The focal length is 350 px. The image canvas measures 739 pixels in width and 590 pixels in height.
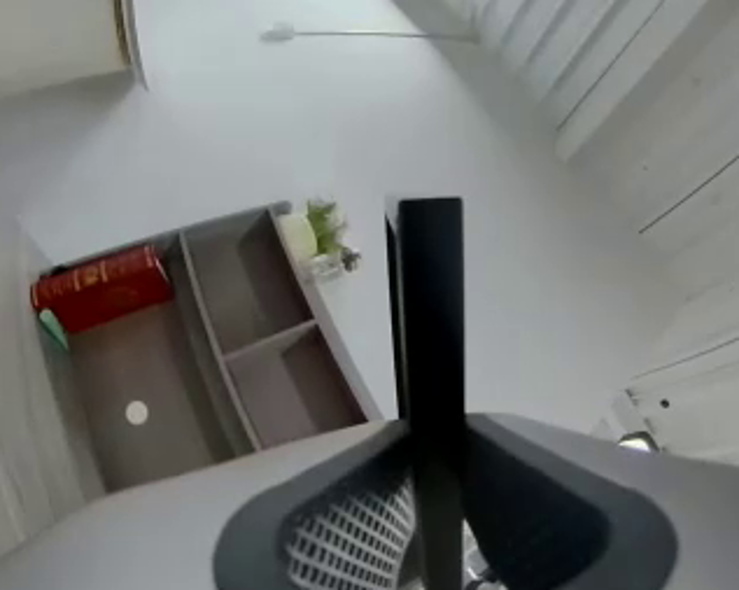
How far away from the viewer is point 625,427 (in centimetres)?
186.7

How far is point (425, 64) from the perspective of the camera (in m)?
1.559

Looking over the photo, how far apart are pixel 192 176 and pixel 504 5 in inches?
69.34

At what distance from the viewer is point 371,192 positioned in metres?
1.103

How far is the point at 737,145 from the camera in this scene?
34.55 inches

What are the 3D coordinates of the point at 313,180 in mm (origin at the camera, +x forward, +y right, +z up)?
(1048, -178, 350)

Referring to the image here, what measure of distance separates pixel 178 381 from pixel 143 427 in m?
0.122

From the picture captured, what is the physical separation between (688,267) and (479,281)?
1.203 m

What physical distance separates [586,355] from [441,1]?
2.133 meters

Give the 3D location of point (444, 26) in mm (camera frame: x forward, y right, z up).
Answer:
(1758, 424, 1653)

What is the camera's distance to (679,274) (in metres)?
1.340

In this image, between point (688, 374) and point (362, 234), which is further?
point (688, 374)

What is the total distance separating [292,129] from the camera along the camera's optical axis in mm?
1102

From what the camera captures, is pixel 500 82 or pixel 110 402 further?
pixel 500 82

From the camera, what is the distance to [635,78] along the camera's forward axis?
1069 mm

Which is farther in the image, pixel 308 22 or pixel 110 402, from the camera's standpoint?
pixel 308 22

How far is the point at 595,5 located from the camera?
1049mm

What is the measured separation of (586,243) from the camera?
1.341 m

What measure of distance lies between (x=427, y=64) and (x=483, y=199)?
0.911m

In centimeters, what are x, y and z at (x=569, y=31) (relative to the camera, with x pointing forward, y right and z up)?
(121.0, 92.6, 123.9)

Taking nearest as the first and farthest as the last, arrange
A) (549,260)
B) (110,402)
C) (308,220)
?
(110,402), (308,220), (549,260)

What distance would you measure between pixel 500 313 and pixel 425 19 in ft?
6.414

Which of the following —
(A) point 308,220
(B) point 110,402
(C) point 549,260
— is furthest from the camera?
(C) point 549,260
